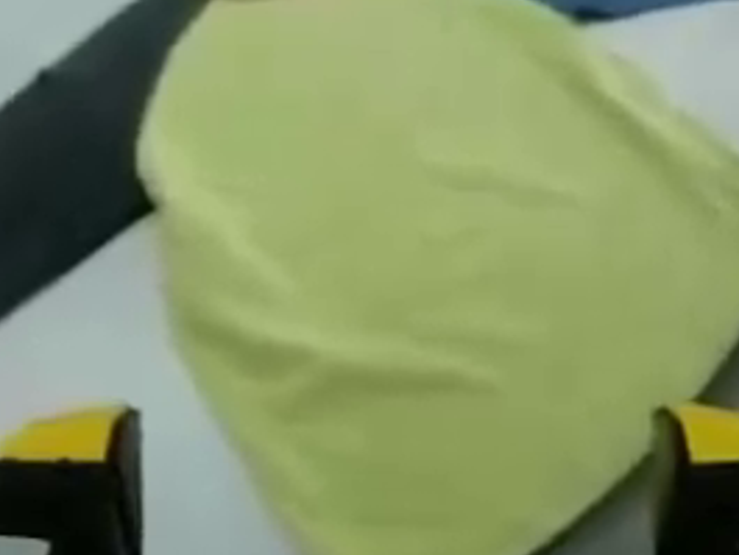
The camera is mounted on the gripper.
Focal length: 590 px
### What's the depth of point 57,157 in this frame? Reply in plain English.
Measured from the camera, point 57,157 is 12.0in away.

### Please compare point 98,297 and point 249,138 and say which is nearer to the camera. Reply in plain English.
Looking at point 98,297 and point 249,138, what sits nearer the lens is point 98,297.

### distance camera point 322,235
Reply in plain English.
The distance between the camera and point 322,235 comes out to 11.6in.

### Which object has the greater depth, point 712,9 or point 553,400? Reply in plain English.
Seen from the camera, of point 712,9 and point 553,400 the further one is point 712,9.

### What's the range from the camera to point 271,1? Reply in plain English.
The distance between the lens and point 271,1 is 15.1in.

